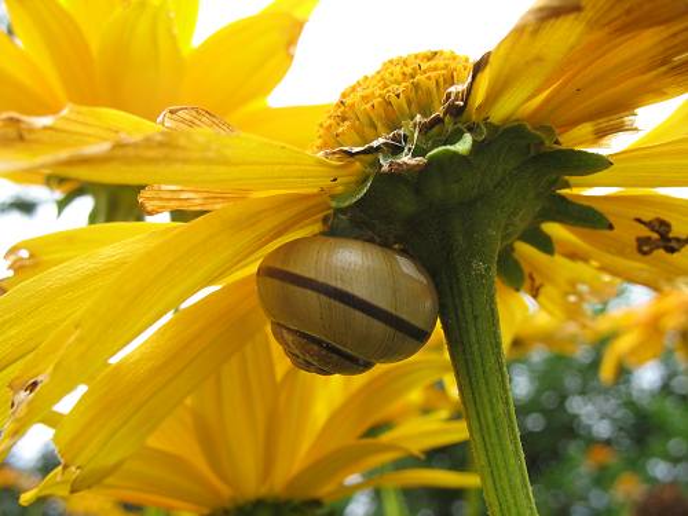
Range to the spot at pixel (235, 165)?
That's 16.0 centimeters.
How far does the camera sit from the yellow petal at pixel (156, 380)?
The yellow petal at pixel (156, 380) sits about 17.6 centimeters away.
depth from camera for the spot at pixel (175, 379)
I'd estimate 17.9 centimeters.
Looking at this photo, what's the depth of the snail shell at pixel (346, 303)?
Somewhere near 16.8 centimeters.
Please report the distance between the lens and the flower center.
That's 18.8 centimeters.
